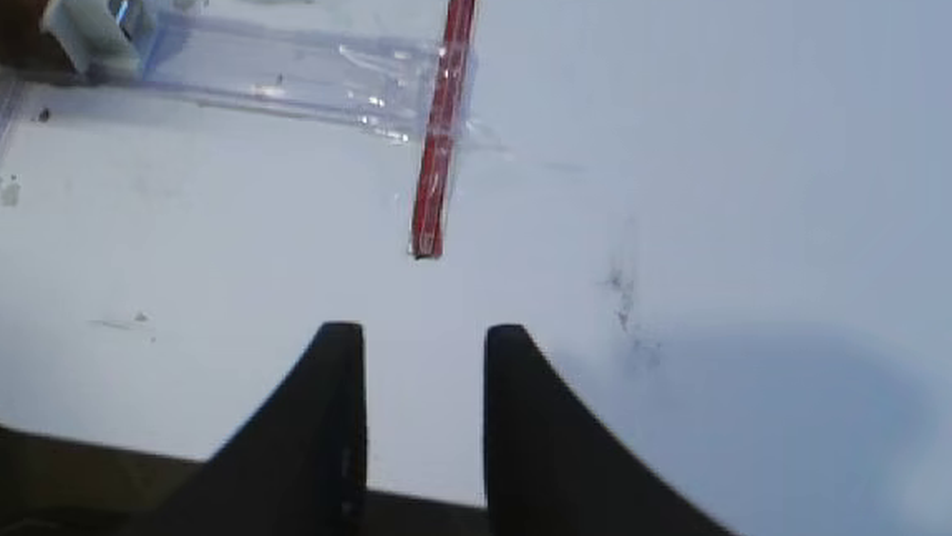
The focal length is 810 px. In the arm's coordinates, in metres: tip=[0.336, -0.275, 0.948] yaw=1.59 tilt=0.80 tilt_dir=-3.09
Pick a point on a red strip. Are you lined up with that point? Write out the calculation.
Red strip: pixel (451, 78)
Where the gripper would land if lowered vertically: (435, 460)
Gap right in the image ~ 0.007 m
Gap up in the image ~ 0.139 m
Image right, in the arm's axes = (cos(yaw), sin(yaw)) = (cos(1.59), sin(1.59)) = (-0.019, 1.000)
Image up, in the arm's axes = (-sin(yaw), cos(yaw)) = (-1.000, -0.019)
Move = gap right * image right + gap up * image up = 0.007 * (-0.019, 1.000) + 0.139 * (-1.000, -0.019) = (-0.139, 0.004) m
Goal = tip + move = (0.336, -0.275) + (-0.139, 0.004) = (0.197, -0.271) m
Length of the move = sqrt((-0.139)**2 + 0.004**2) = 0.139 m
Lined up (within 0.02 m)? 0.139 >= 0.02, so no
